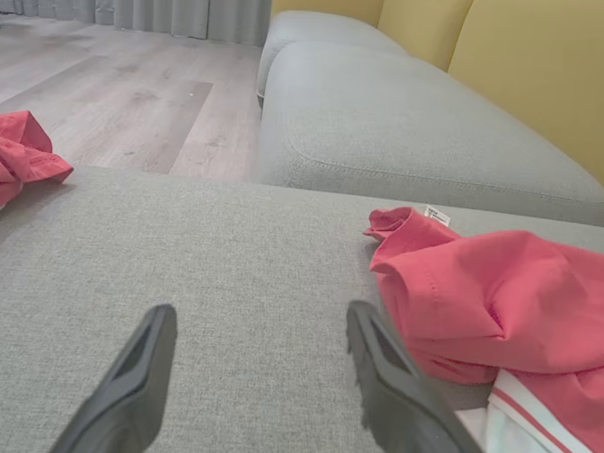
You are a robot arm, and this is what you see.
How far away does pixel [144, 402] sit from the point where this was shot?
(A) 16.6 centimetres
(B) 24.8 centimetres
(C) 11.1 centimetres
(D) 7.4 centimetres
D
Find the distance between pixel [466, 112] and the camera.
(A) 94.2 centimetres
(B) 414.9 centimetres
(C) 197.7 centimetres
A
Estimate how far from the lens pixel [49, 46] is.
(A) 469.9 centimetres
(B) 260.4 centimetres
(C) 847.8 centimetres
B
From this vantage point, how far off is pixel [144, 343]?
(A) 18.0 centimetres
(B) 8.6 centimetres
B
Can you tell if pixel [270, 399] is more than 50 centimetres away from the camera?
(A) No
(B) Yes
A
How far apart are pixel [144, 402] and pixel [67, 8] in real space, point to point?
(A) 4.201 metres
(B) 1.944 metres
A
